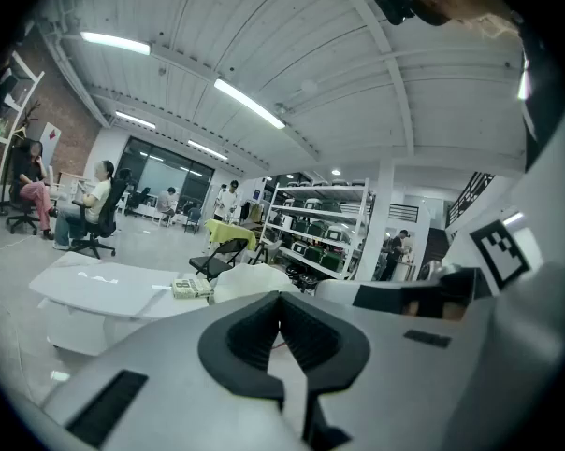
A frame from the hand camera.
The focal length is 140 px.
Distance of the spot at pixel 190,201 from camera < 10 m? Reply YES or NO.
YES
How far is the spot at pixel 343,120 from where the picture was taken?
1884 mm
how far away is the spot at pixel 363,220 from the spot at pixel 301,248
1139 mm
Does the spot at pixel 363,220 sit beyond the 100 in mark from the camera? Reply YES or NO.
NO
